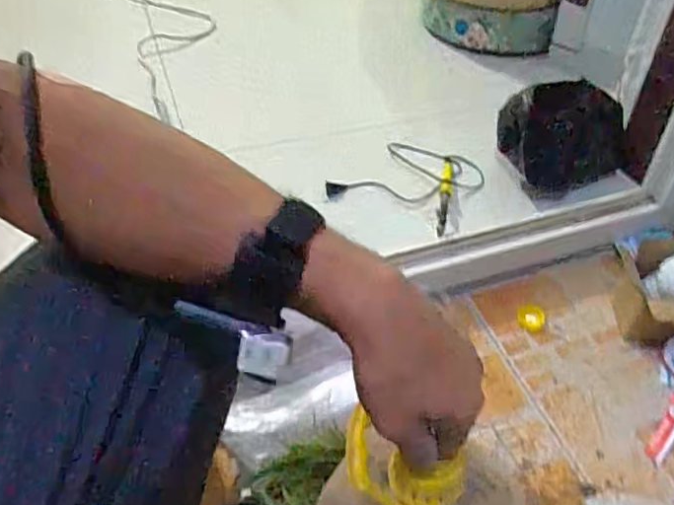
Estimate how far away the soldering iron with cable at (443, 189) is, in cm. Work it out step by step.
Edge pixels: (325, 181), (450, 224)
True size ≈ 24.7 cm
Apparent size = √((450 - 325)² + (224 - 181)²) = 132 px
Focal length ≈ 600 px
Distance = focal length × true size / apparent size = 600 × 24.7 / 132 = 112.3 cm
